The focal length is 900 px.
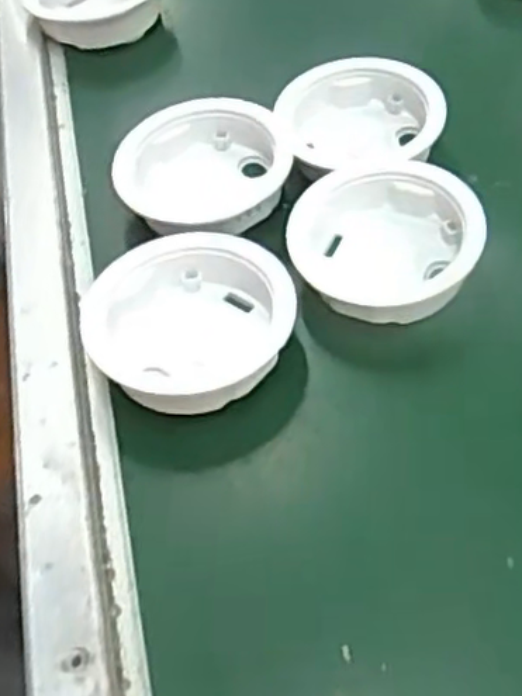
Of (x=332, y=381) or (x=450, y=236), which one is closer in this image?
(x=450, y=236)

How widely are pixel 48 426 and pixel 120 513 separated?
0.04m

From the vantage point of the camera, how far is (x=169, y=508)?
1.12 m

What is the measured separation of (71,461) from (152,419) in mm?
30

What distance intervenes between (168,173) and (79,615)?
0.20 m

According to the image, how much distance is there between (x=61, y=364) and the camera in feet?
1.07

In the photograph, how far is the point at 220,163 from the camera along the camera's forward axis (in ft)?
1.32

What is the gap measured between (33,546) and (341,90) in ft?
0.76

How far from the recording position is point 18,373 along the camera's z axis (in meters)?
0.33

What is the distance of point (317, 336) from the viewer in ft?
3.75

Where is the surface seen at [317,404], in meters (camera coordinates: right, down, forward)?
(0.076, 0.072, 1.201)

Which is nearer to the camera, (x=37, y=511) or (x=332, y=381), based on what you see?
(x=37, y=511)

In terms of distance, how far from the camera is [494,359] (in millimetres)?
1272

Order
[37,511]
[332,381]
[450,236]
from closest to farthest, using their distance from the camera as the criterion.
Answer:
[37,511]
[450,236]
[332,381]

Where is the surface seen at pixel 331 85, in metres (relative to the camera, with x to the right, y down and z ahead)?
(0.032, -0.120, 0.396)

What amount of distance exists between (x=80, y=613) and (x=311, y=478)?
88.5 centimetres

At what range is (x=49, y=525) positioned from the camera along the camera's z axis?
0.29m

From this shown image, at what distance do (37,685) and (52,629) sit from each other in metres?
0.01

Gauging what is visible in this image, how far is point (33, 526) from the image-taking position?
29.1cm

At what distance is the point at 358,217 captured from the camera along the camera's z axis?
361 millimetres

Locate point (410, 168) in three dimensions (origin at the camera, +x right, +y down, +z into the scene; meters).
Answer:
(0.059, -0.071, 0.346)

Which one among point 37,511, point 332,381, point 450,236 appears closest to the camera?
point 37,511
